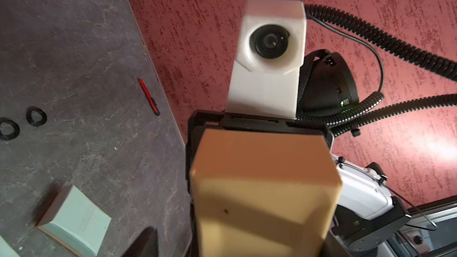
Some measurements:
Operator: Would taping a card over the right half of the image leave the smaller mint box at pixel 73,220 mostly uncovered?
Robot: Yes
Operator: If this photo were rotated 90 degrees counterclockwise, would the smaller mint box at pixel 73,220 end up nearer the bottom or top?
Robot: Bottom
